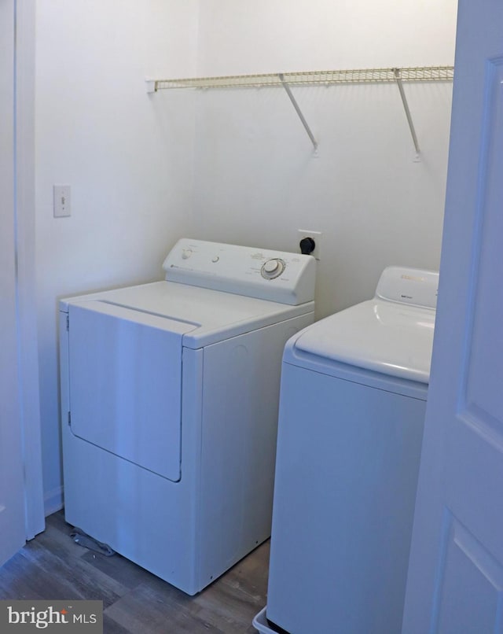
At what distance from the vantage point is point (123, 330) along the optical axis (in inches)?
75.3

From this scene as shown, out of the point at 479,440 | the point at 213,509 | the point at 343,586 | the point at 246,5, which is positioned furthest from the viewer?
the point at 246,5

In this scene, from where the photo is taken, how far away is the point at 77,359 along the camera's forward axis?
2.06 m

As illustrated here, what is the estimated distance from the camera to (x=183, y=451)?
183 cm

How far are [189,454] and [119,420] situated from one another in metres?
0.30

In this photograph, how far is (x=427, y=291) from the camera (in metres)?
1.94

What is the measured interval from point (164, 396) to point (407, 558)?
815 millimetres

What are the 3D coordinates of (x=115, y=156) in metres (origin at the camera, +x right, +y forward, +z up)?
(-0.52, 2.31, 0.61)

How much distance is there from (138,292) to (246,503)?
2.82ft

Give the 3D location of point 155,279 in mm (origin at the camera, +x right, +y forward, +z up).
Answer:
(-414, 2602, 161)

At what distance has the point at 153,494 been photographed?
1.95 metres

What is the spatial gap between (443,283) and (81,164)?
5.13 feet

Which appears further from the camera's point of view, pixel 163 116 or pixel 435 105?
pixel 163 116

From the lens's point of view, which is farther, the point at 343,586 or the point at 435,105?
the point at 435,105

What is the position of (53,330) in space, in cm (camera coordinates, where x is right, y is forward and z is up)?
(-72, 220, -5)

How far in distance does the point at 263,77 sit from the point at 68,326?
1.21m

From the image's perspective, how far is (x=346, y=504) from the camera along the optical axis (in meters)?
1.57

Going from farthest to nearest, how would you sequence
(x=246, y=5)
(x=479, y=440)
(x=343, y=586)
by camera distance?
(x=246, y=5)
(x=343, y=586)
(x=479, y=440)

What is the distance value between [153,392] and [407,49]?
55.7 inches

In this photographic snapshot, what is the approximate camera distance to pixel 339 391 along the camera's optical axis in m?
1.54

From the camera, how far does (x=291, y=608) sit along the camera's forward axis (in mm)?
1737

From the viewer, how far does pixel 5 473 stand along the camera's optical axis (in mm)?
2020
